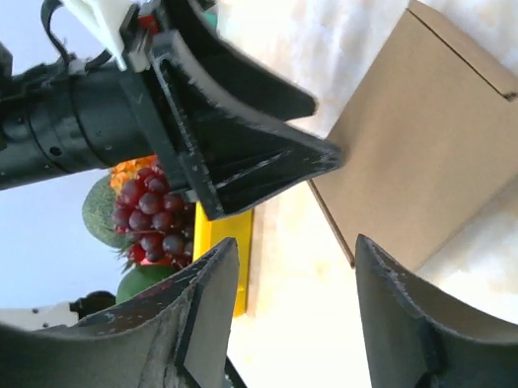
Do you disagree or agree: the gripper isn't to the right of the green fruit near (141, 277) in the wrist camera image.
Disagree.
Which way, left or right, is the wrong direction to pan the camera to centre the green fruit near (141, 277)?
Right.
If the box near (439, 126) were pushed to the left in the image, would it end up nearer the photo's centre?
Yes.
